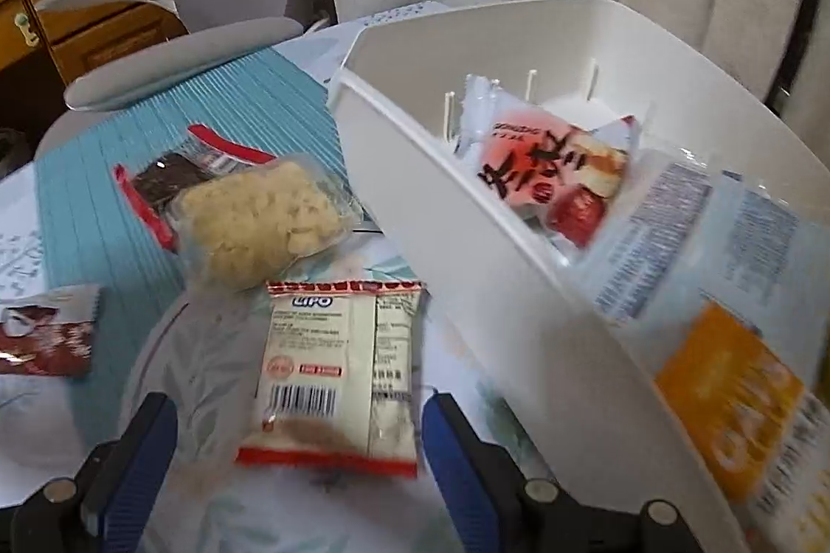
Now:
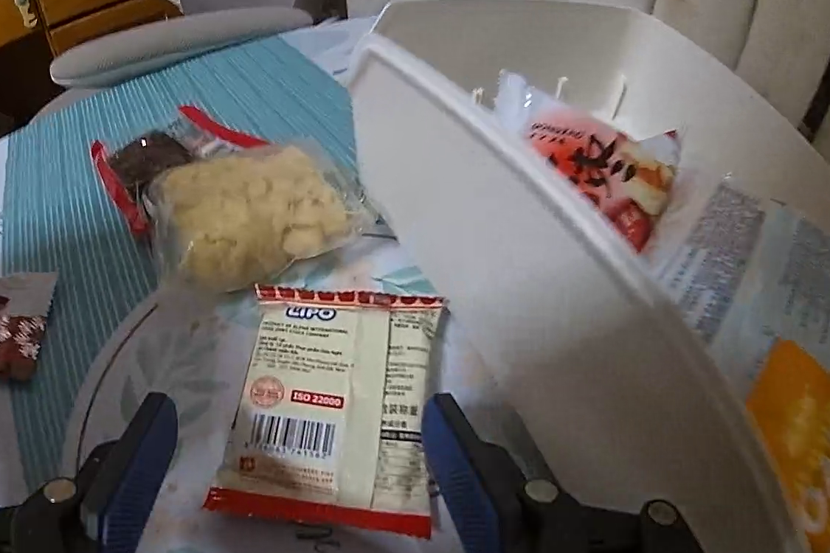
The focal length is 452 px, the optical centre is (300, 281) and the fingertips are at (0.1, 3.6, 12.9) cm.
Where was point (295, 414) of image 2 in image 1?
[304, 383]
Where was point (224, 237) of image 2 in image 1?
[238, 245]
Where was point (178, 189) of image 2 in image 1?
[195, 207]
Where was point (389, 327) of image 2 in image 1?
[376, 309]
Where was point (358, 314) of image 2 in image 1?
[351, 300]
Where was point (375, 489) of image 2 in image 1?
[370, 440]
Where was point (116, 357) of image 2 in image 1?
[156, 350]
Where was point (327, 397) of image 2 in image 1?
[329, 368]
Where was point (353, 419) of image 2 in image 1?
[349, 384]
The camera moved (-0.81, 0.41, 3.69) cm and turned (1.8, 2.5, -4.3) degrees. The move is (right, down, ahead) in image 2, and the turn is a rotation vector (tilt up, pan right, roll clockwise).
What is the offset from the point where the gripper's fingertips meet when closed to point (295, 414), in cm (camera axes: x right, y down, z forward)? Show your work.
In image 1: (304, 383)
Lens distortion: small
With the camera's turn undone = (304, 383) rotated by (-1.8, -2.5, 4.3) degrees = (276, 397)
Disparity in x = 276 - 295 = -19 px
Pixels from centre = 276 - 300 = -24 px
Depth = (focal length * move right - pixels from centre * move ahead) / disparity = (452 * (-0.81) - (-24) * 3.69) / (-19) = (-366.12 - (-88.56)) / (-19) = -277.56 / (-19) = 14.6 cm
Right of the camera = (x - centre x) * depth / focal length = (295 - 300) * 14.6 / 452 = -0.2 cm
Down from the camera = (y - centre y) * depth / focal length = (414 - 281) * 14.6 / 452 = 4.3 cm
Offset = (right, down, depth) - fingertips = (-0.2, 4.3, 14.6) - (0.1, 3.6, 12.9) = (-0.3, 0.7, 1.7) cm
Is that point where the fingertips would close? maybe
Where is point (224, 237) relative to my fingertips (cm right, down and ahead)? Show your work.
In image 1: (238, 245)
Lens distortion: small
With the camera's turn undone = (238, 245) rotated by (-1.8, -2.5, 4.3) degrees = (220, 254)
Disparity in y = 254 - 237 = 17 px
Pixels from centre = 254 - 281 = -27 px
Depth = (focal length * move down - pixels from centre * move ahead) / disparity = (452 * 0.41 - (-27) * 3.69) / 17 = (185.32 - (-99.63)) / 17 = 284.95 / 17 = 16.8 cm
Right of the camera = (x - centre x) * depth / focal length = (224 - 300) * 16.8 / 452 = -2.8 cm
Down from the camera = (y - centre y) * depth / focal length = (237 - 281) * 16.8 / 452 = -1.6 cm
Offset = (right, down, depth) - fingertips = (-2.8, -1.6, 16.8) - (0.1, 3.6, 12.9) = (-2.9, -5.2, 3.9) cm
Is that point where the fingertips would close? no
